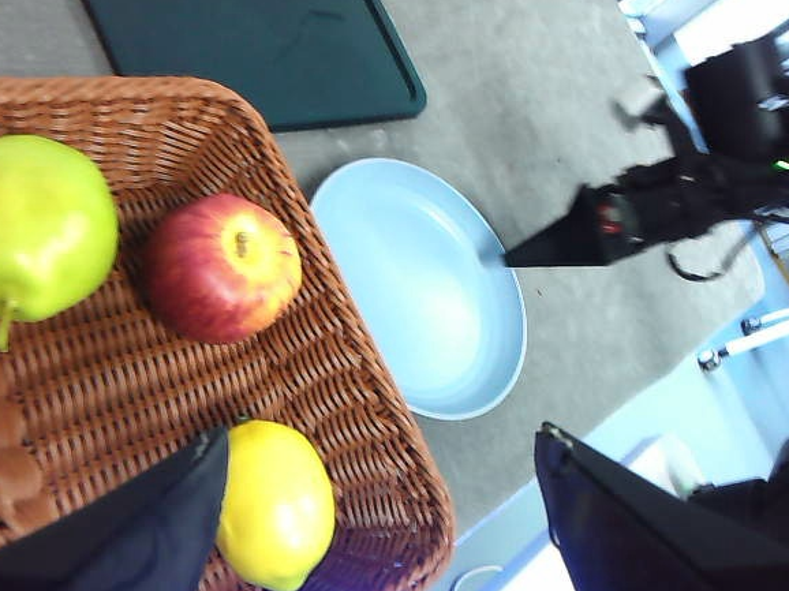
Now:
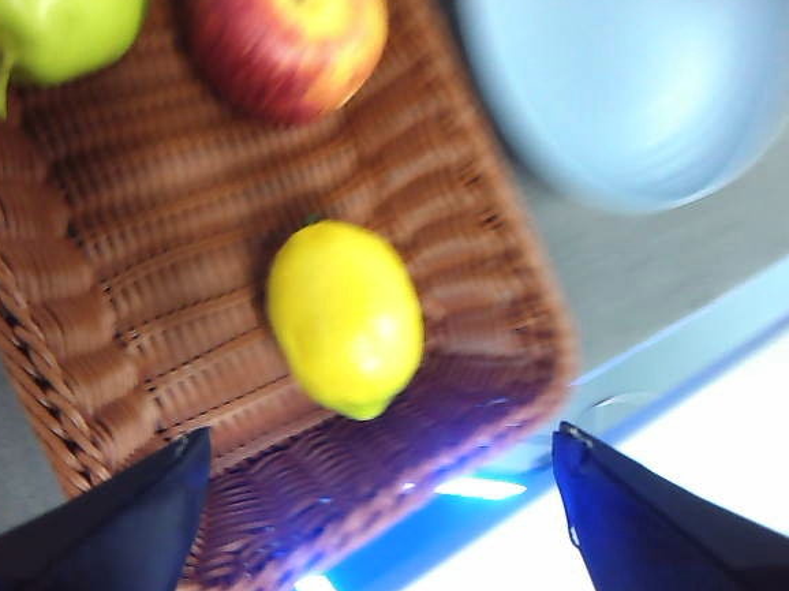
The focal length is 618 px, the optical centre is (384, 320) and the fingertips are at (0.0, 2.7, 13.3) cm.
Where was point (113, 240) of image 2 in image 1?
[63, 447]
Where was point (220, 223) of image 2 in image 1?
[154, 426]
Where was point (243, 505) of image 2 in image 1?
out of view
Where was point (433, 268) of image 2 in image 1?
[332, 454]
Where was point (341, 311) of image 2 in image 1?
[272, 494]
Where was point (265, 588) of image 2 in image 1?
out of view
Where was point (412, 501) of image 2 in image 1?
out of view
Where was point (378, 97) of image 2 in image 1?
[287, 320]
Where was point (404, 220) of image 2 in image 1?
[307, 415]
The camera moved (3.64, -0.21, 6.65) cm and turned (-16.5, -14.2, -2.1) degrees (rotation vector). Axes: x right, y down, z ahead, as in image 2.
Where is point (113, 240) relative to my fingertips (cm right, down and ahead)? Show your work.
Same point in image 1: (63, 447)
Lens distortion: small
Without the rotation = (63, 447) rotated by (16.5, 14.2, 2.1) degrees = (241, 255)
Disparity in x = 241 − 113 = 128 px
Pixels from centre = 241 − 384 = -143 px
Depth = (focal length × move right − pixels from centre × move ahead) ÷ disparity = (618 × 3.64 − (-143) × 6.65) ÷ 128 = (2249.52 − (-950.95)) ÷ 128 = 3200.47 ÷ 128 = 25.0 cm
Right of the camera = (x − centre x) × depth ÷ focal length = (113 − 384) × 25.0 ÷ 618 = -11.0 cm
Down from the camera = (y − centre y) × depth ÷ focal length = (240 − 320) × 25.0 ÷ 618 = -3.2 cm
Offset = (right, down, depth) − fingertips = (-11.0, -3.2, 25.0) − (0.0, 2.7, 13.3) = (-11.0, -5.9, 11.7) cm
Would the fingertips close on that exact spot? no
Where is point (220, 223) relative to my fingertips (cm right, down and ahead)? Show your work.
Same point in image 1: (154, 426)
Lens distortion: small
Without the rotation = (154, 426) rotated by (16.5, 14.2, 2.1) degrees = (318, 240)
Disparity in x = 318 − 220 = 98 px
Pixels from centre = 318 − 384 = -66 px
Depth = (focal length × move right − pixels from centre × move ahead) ÷ disparity = (618 × 3.64 − (-66) × 6.65) ÷ 98 = (2249.52 − (-438.9)) ÷ 98 = 2688.42 ÷ 98 = 27.4 cm
Right of the camera = (x − centre x) × depth ÷ focal length = (220 − 384) × 27.4 ÷ 618 = -7.3 cm
Down from the camera = (y − centre y) × depth ÷ focal length = (223 − 320) × 27.4 ÷ 618 = -4.3 cm
Offset = (right, down, depth) − fingertips = (-7.3, -4.3, 27.4) − (0.0, 2.7, 13.3) = (-7.3, -7.0, 14.1) cm
Would the fingertips close on that exact spot? no
